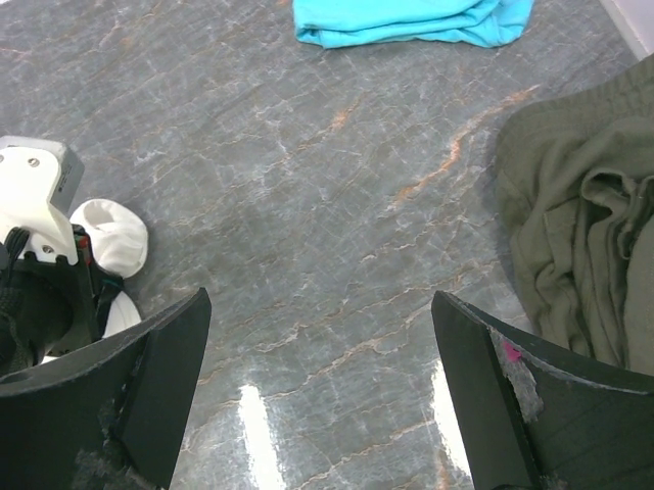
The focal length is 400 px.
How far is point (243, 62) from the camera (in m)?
0.427
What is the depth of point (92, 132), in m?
0.437
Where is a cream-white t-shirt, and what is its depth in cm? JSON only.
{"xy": [110, 240], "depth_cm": 35.9}
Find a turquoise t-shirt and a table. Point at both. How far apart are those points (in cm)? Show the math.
Turquoise t-shirt: pixel (409, 20), depth ≈ 38.4 cm
Table: pixel (307, 184), depth ≈ 37.7 cm
Gap across the image ≈ 18.8 cm
Depth gap = 38.4 - 37.7 = 0.7 cm
Total distance = sqrt(gap across the image^2 + depth gap^2) = sqrt(18.8^2 + 0.7^2) = 18.8 cm
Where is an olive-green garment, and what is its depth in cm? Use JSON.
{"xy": [582, 235], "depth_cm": 28.0}
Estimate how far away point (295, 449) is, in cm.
31.6
